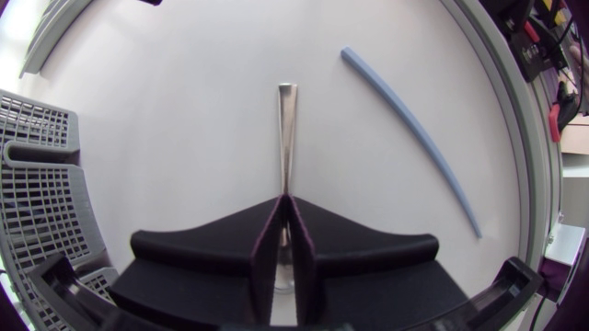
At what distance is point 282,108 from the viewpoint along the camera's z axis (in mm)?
117

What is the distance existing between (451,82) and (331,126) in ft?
0.334

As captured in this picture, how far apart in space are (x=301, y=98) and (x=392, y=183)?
0.240ft

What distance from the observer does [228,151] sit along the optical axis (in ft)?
0.388

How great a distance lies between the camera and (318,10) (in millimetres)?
120

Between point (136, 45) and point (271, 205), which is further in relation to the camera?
point (136, 45)

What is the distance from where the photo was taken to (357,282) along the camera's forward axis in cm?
3.4

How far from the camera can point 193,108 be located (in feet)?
0.399

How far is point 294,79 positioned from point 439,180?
4.46 inches

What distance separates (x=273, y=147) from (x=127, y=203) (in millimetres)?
122

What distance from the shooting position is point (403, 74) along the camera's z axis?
0.114m

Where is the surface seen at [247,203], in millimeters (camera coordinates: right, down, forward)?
(-22, 31, 116)

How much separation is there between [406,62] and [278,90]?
0.089 meters

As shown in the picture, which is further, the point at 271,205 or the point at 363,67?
the point at 363,67

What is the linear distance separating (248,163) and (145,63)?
118mm

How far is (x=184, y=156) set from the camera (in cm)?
12.0

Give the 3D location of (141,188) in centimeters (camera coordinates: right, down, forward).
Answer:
(-10.3, 2.8, 12.1)

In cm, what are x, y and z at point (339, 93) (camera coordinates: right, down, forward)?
(3.1, -3.3, 11.6)

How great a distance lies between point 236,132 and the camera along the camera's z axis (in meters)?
0.119

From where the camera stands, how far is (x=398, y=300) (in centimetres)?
2.7
